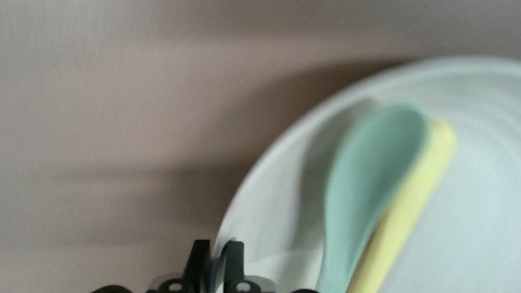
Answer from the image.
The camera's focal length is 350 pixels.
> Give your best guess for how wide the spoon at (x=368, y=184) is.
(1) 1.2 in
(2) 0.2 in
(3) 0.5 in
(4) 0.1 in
1
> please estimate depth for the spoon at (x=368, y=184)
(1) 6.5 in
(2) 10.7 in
1
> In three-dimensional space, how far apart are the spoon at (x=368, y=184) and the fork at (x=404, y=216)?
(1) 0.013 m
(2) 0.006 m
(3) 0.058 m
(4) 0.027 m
4
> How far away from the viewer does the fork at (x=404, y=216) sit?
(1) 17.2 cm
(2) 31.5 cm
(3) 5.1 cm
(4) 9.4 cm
1
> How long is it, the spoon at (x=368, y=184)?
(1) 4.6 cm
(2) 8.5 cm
2
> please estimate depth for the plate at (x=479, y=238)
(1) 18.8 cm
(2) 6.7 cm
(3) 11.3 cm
1
